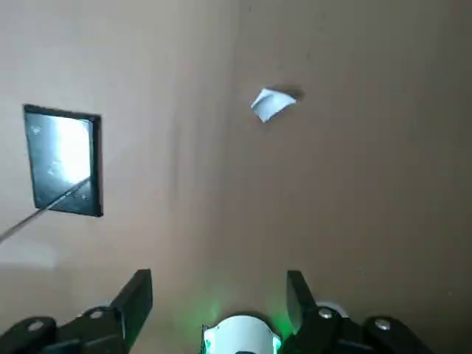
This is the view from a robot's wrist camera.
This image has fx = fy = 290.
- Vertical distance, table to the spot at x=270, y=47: 0 inches.
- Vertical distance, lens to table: 20 inches.
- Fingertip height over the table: 15 inches.
